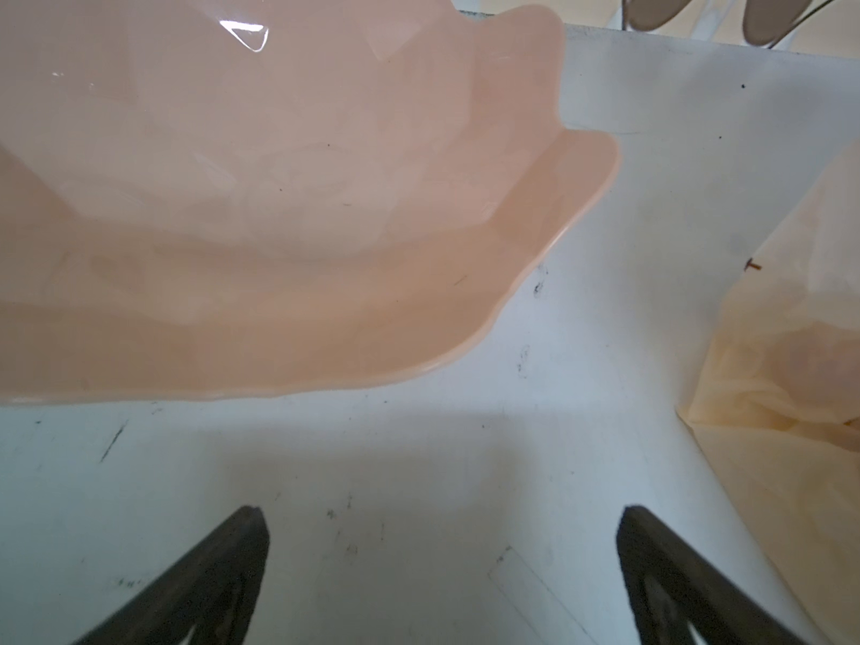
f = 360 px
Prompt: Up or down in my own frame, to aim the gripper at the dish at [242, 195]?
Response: up

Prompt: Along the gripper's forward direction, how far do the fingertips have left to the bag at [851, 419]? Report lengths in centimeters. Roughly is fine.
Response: 4 cm

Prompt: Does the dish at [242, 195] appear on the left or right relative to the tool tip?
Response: left

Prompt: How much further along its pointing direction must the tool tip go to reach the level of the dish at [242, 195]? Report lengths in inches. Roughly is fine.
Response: 5 in

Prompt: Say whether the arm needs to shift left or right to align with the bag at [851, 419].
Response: right

